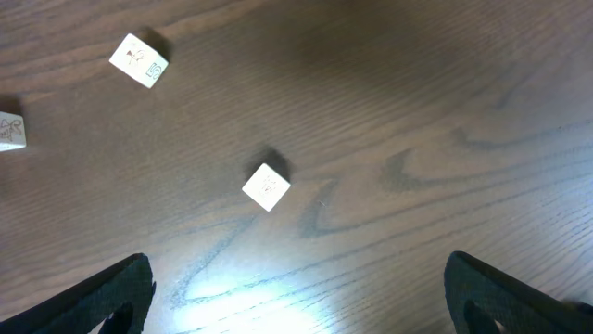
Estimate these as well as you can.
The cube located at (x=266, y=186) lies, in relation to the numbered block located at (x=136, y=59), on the right side of it in the image.
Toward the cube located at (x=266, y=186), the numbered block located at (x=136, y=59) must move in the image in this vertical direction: down.
